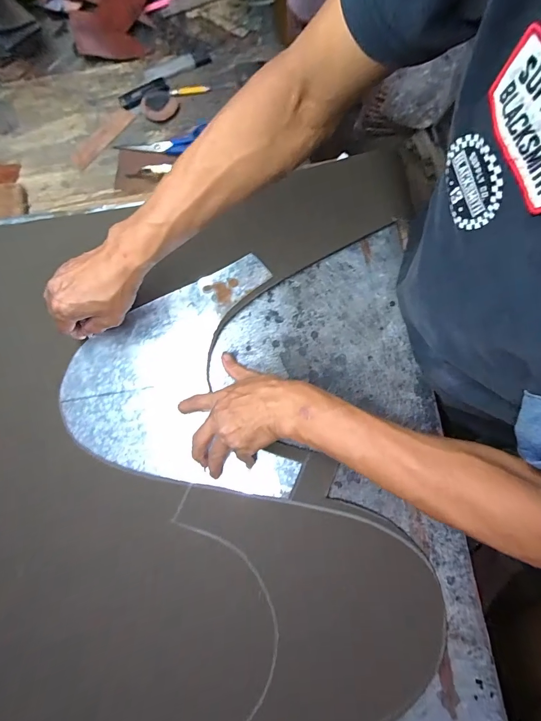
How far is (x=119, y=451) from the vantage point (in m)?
0.416

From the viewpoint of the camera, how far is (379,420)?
298mm

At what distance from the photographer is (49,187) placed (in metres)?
0.523

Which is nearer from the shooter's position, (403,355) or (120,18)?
(403,355)

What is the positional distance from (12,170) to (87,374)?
1.191 ft

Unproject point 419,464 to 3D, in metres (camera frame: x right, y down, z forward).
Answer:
(0.119, 0.083, 0.273)

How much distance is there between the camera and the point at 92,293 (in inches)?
13.76

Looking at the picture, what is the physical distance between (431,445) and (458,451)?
20mm

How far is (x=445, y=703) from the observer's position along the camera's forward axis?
36.2 centimetres

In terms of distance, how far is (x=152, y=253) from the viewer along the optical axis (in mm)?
345

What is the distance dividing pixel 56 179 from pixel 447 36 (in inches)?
21.40

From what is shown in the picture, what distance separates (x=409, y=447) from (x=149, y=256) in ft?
0.990

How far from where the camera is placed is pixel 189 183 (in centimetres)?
32.2

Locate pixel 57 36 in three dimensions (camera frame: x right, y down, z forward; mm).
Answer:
(-371, -567, 598)

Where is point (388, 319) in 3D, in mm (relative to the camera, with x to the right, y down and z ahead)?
(153, -52, 442)

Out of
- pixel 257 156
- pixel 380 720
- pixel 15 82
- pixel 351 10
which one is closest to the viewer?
pixel 351 10

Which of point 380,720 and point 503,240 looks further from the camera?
point 380,720

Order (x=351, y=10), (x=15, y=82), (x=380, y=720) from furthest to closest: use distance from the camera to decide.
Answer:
(x=15, y=82), (x=380, y=720), (x=351, y=10)

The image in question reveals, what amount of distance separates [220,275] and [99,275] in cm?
15.5

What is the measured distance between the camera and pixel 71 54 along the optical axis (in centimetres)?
58.5

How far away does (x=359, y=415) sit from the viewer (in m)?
0.303

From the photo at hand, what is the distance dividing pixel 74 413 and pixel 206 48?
63.1 cm

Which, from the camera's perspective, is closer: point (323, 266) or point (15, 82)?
point (323, 266)
